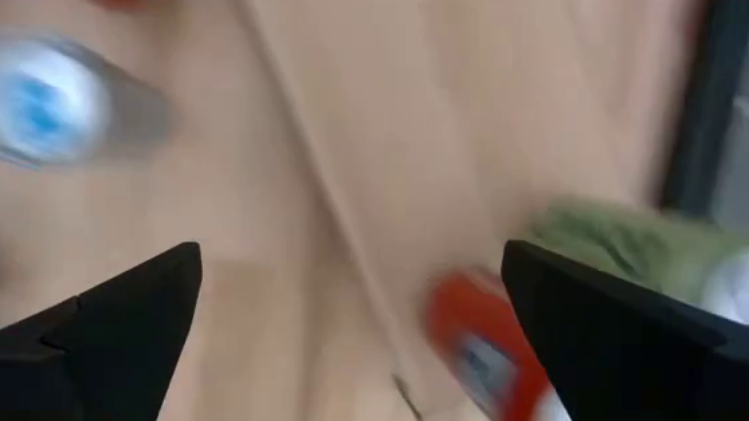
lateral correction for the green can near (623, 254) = right
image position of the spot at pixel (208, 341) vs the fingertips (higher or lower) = lower
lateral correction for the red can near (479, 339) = right
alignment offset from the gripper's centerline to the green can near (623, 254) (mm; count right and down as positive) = (153, 62)
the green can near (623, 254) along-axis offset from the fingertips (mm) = 107
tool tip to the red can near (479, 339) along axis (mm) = 97
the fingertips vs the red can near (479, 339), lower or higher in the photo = higher
